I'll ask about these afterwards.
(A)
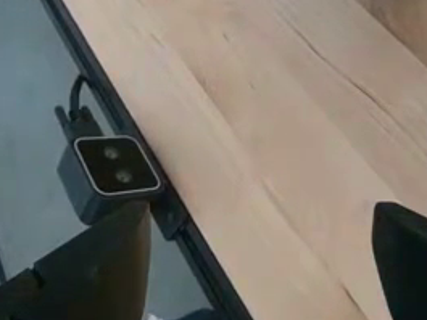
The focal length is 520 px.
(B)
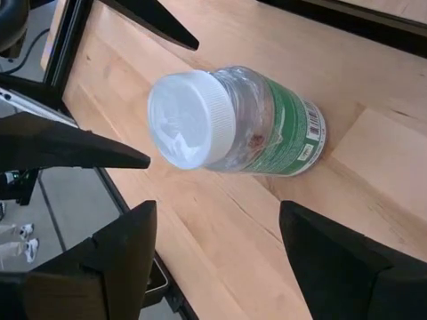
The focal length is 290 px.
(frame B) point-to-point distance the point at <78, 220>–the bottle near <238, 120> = 223.3 centimetres
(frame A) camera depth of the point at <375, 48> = 22.5 centimetres
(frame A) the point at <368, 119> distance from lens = 22.9 centimetres
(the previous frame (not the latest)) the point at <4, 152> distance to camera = 222.4 centimetres
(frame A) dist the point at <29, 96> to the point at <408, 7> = 203.1 centimetres
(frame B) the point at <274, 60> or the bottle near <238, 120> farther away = The point at <274, 60>
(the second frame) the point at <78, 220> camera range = 207.4 centimetres
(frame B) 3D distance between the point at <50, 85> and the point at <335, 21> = 54.4 centimetres
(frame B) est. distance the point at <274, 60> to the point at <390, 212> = 14.7 centimetres
